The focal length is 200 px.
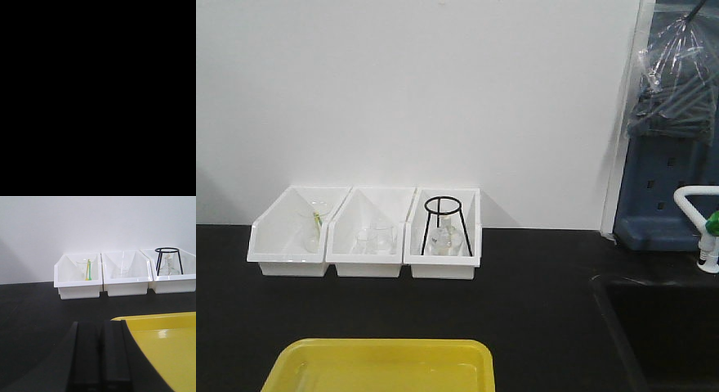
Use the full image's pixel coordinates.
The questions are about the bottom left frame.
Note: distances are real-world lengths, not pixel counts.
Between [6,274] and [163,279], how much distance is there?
646 millimetres

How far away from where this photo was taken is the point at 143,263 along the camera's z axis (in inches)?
27.09

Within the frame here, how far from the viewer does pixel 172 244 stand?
0.824m

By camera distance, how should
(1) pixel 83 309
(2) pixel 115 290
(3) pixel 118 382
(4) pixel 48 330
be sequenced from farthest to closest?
1. (2) pixel 115 290
2. (1) pixel 83 309
3. (4) pixel 48 330
4. (3) pixel 118 382

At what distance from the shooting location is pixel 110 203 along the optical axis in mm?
757

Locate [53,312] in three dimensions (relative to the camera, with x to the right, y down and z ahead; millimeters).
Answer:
(-132, 57, 596)

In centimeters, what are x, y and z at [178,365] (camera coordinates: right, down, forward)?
(14.5, 12.8, 36.6)

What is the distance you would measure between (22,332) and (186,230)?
0.712 m

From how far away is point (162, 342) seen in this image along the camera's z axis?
1.405ft

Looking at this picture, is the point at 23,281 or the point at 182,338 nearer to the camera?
the point at 182,338

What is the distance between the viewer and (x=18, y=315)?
0.597 meters

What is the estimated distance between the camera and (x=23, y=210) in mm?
762

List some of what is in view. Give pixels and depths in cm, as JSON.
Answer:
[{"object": "tray", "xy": [184, 343], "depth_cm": 42.0}]

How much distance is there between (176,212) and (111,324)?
0.805 meters

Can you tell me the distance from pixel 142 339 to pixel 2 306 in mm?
471

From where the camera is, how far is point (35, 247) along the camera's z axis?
2.689 ft

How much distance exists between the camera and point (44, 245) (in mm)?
816

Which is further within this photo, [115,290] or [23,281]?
[23,281]
